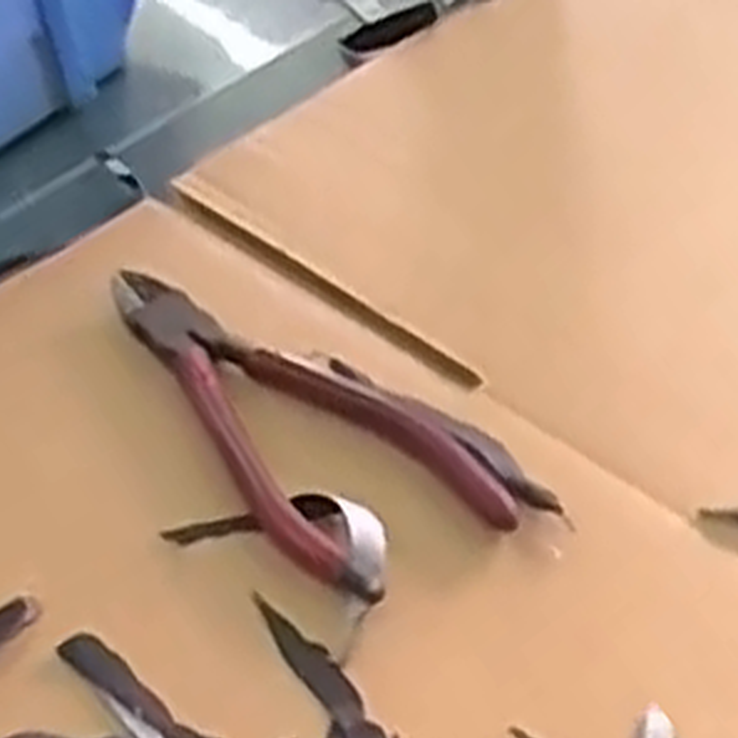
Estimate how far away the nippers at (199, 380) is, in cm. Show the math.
Opposite edges: (117, 312), (517, 522)
Physical size ≈ 13.0 cm
Size in the image = sqrt((517 - 117)^2 + (522 - 312)^2) = 452 px
Focal length ≈ 1550 px
Depth = focal length * physical size / size in the image = 1550 * 13.0 / 452 = 44.6 cm
